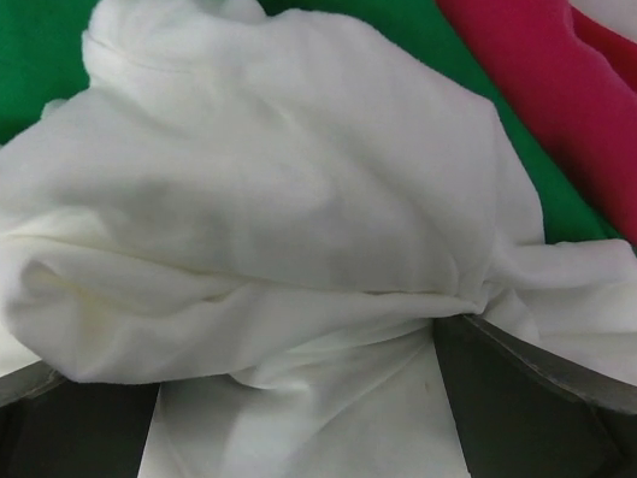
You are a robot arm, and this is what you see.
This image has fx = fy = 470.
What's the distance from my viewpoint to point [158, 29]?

about 95 mm

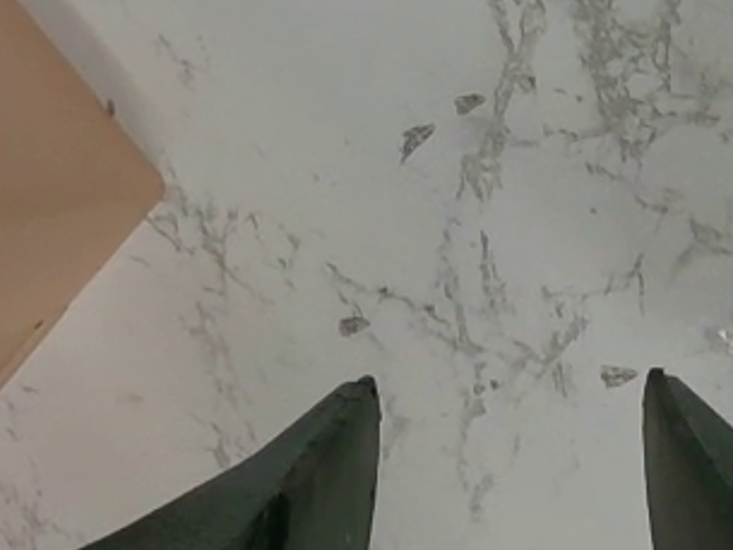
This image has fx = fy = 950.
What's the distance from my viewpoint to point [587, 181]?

about 262 mm

